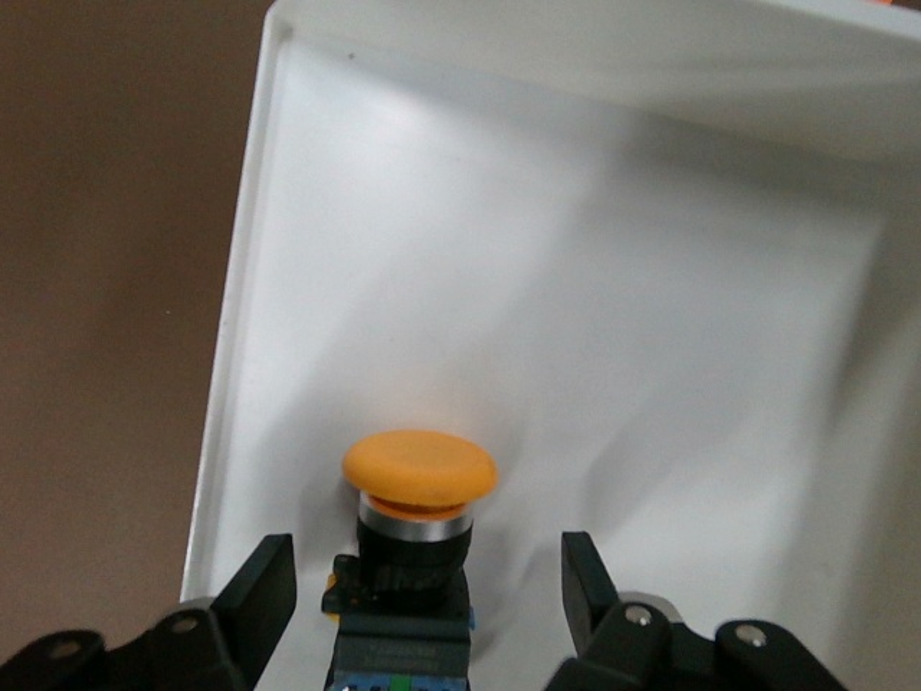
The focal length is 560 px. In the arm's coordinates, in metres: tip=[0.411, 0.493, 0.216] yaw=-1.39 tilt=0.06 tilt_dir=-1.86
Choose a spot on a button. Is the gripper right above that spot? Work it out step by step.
Button: pixel (418, 497)
Spot straight below the gripper: (427, 550)
Error right in the image ≈ -0.001 m
Error up in the image ≈ 0.032 m
Image right, in the arm's axes = (cos(yaw), sin(yaw)) = (cos(-1.39), sin(-1.39)) = (0.180, -0.984)
Image up, in the arm's axes = (-sin(yaw), cos(yaw)) = (0.984, 0.180)
Move = error right × image right + error up × image up = -0.001 × (0.180, -0.984) + 0.032 × (0.984, 0.180) = (0.031, 0.007) m
New position = tip + move = (0.411, 0.493) + (0.031, 0.007) = (0.442, 0.500) m
Distance to move = √(0.031² + 0.007²) = 0.032 m
Lined up (within 0.02 m)? 0.032 ≥ 0.02, so no
